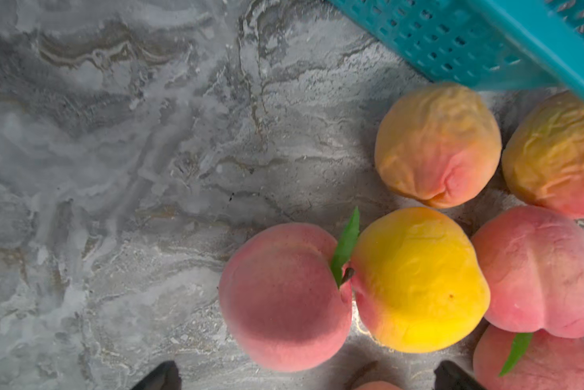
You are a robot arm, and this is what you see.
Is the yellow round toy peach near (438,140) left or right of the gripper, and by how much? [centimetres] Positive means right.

6.6

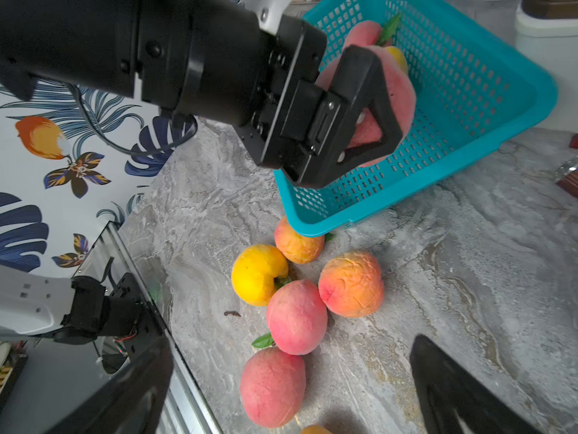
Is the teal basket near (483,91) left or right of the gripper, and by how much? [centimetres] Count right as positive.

20.2

